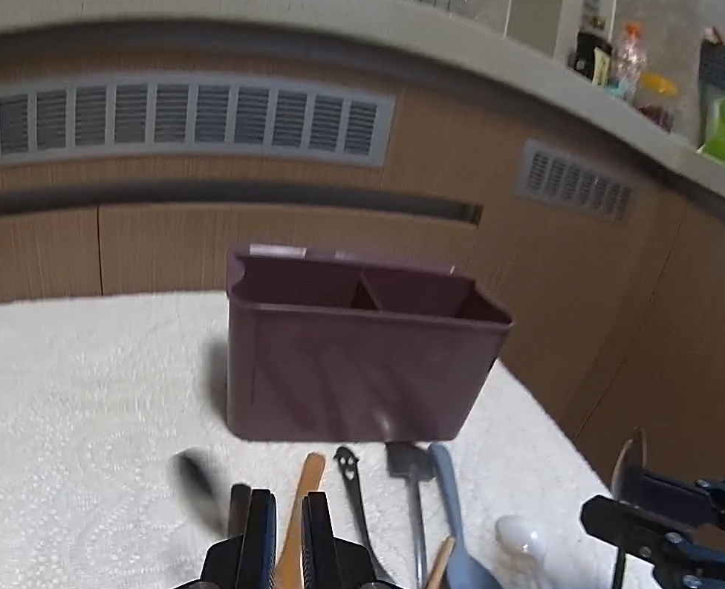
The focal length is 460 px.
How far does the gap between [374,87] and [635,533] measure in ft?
1.438

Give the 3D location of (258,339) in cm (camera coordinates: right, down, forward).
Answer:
(-5.9, 2.5, 25.6)

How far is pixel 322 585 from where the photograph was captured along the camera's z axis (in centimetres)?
7.7

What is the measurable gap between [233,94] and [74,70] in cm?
15.1

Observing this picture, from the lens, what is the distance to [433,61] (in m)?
0.452

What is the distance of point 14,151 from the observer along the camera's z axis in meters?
0.319

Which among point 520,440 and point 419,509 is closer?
point 419,509

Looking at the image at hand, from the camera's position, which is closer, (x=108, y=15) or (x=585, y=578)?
(x=585, y=578)

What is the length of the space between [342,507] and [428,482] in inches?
2.70

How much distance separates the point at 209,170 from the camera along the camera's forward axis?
1.365 feet

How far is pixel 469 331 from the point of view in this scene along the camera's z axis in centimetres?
28.7

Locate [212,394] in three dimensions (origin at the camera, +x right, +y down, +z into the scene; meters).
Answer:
(-0.112, 0.073, 0.323)

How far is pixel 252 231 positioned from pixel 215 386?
0.626ft

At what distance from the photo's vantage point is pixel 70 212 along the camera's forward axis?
0.374m

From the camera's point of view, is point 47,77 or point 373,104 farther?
point 373,104

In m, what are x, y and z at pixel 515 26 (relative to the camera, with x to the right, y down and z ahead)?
(0.427, -0.723, 1.018)

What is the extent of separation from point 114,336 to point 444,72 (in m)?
0.434

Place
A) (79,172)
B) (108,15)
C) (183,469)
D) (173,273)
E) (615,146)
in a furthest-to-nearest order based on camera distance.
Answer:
1. (615,146)
2. (173,273)
3. (79,172)
4. (108,15)
5. (183,469)

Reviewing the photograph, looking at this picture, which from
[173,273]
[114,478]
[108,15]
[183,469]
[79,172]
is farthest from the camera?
[173,273]

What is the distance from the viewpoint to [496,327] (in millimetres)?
292

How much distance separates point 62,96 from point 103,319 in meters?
0.219

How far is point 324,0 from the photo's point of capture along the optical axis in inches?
14.12

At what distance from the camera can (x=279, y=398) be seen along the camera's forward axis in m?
0.279
